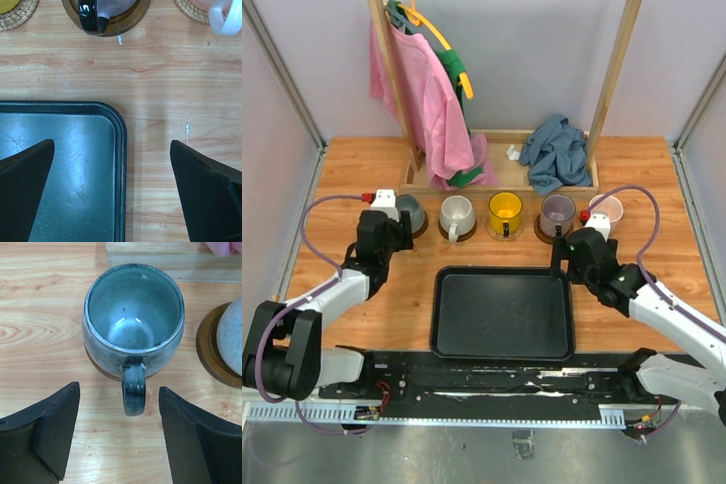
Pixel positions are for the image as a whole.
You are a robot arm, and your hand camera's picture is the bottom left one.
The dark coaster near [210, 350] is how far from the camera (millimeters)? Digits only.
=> 232
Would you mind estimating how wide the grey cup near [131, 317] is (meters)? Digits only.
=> 0.084
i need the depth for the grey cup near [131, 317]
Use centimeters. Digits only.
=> 23.2
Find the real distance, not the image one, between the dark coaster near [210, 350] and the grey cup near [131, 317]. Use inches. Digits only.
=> 3.9
